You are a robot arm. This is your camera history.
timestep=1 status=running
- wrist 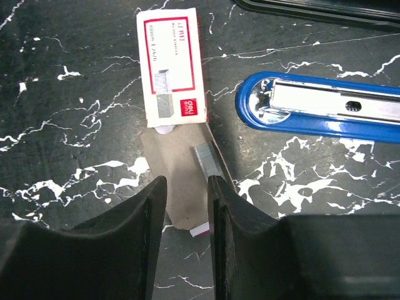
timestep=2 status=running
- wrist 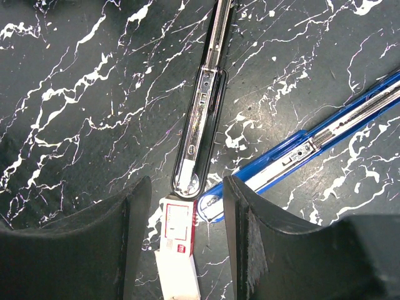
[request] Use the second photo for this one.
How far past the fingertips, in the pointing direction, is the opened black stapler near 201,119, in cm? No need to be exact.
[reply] 11 cm.
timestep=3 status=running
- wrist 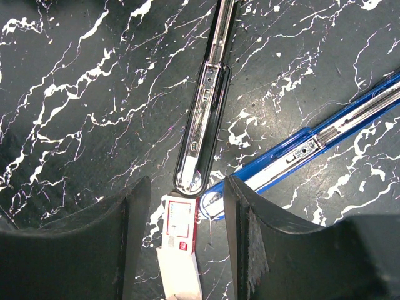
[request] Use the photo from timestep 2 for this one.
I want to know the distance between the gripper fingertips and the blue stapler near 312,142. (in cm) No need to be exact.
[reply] 16 cm.
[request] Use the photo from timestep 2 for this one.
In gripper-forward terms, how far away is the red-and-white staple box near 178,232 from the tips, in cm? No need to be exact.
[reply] 3 cm.
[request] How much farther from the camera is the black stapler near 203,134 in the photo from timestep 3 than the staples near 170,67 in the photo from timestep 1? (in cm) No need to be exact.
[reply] 12 cm.
